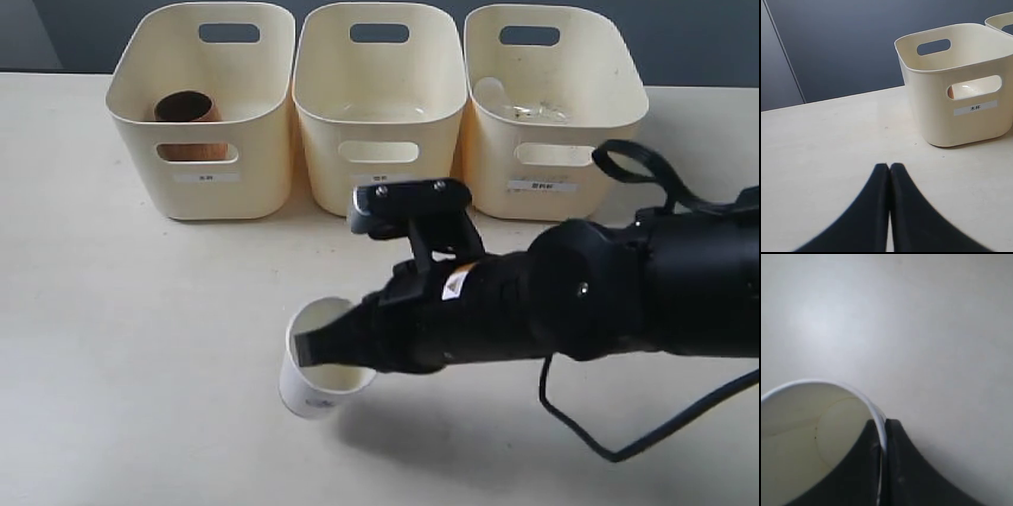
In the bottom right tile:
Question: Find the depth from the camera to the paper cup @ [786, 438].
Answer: 14.2 centimetres or so.

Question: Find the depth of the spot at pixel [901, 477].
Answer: 7.4 centimetres or so.

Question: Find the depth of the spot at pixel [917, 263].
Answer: 23.7 centimetres or so.

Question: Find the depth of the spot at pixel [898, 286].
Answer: 23.9 centimetres or so.

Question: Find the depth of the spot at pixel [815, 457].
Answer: 16.0 centimetres or so.

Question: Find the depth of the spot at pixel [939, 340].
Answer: 21.8 centimetres or so.

